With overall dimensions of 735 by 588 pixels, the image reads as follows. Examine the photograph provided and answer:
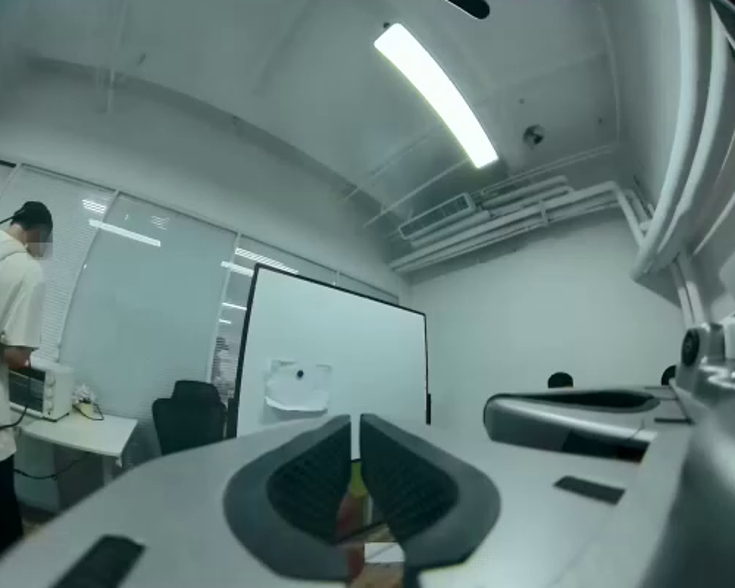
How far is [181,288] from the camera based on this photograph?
4.213 feet

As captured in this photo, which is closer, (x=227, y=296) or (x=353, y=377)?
(x=353, y=377)

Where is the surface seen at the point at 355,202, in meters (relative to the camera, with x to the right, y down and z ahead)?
(-0.146, -1.149, 2.671)

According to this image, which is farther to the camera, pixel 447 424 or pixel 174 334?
pixel 447 424

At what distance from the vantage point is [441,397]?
91.96 inches

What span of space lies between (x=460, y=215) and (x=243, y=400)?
235.6 centimetres

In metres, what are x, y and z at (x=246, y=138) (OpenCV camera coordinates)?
(-1.193, -1.599, 1.825)

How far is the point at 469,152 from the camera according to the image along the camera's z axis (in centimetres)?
134.1

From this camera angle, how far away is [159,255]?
121.1cm

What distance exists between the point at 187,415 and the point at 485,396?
2536 mm

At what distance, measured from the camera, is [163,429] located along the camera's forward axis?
2.688ft

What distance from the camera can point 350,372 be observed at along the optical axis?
3.262 ft

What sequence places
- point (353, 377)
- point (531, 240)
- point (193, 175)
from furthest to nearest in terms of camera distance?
point (531, 240), point (193, 175), point (353, 377)

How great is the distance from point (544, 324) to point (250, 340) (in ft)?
7.825

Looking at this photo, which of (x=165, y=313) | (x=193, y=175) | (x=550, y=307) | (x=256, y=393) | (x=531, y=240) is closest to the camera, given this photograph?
(x=256, y=393)

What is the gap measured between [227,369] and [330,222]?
1.751 meters

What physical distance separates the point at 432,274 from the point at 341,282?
130.2cm

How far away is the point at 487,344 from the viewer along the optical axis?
2176 millimetres

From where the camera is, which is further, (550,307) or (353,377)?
(550,307)

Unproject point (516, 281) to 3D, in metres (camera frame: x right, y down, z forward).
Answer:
(1.565, -0.147, 2.119)

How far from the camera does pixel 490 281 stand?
2334 millimetres

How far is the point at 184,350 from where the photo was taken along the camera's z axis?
3.973 ft

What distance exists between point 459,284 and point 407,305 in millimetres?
719
